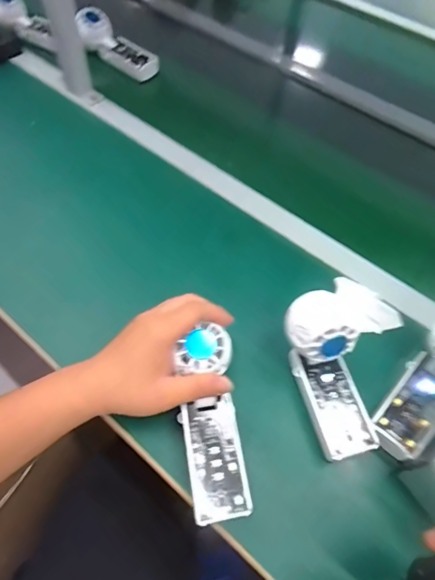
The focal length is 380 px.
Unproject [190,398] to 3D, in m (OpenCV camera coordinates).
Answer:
(-0.023, 0.095, 0.336)

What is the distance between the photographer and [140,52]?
0.676m

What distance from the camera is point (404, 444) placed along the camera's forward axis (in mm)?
345

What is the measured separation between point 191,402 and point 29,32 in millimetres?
765

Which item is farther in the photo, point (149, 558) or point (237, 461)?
point (149, 558)

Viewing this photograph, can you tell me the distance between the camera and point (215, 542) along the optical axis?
1.860 ft

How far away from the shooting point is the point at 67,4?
519 millimetres

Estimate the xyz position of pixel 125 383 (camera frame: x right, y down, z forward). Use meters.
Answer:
(-0.081, 0.082, 0.335)

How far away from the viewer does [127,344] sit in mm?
343

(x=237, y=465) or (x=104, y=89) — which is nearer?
(x=237, y=465)

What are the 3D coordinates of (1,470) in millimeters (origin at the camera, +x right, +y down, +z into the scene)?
(-197, 164, 349)

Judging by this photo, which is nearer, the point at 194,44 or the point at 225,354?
the point at 225,354

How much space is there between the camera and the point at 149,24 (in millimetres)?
1094

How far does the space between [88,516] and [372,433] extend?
46.9cm

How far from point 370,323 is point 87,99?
0.537 m

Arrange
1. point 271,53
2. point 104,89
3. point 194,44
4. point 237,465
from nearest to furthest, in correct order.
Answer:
point 237,465 → point 104,89 → point 271,53 → point 194,44

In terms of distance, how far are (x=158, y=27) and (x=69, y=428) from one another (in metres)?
1.169

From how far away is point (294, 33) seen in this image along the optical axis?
3.320 ft

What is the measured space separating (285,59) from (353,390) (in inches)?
40.19

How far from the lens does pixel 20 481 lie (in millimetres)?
562

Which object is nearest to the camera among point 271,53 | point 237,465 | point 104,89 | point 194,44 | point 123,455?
point 237,465

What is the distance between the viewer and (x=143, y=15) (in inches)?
41.90
